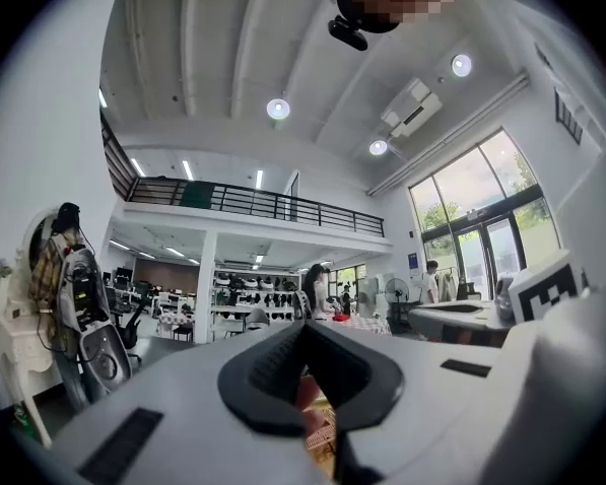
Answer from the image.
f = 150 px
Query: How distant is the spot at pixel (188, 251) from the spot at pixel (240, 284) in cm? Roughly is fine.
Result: Just about 362 centimeters.
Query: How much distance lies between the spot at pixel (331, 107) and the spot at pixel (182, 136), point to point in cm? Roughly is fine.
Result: That's roughly 457 centimeters.
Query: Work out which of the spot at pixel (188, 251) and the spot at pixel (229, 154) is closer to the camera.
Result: Closer: the spot at pixel (229, 154)
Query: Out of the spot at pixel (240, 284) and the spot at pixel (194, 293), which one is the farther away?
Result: I think the spot at pixel (194, 293).
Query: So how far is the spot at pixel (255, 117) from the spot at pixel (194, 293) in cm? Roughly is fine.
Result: Estimated: 735 centimeters.
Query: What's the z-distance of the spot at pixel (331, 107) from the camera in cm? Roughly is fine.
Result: About 349 centimeters from the camera.
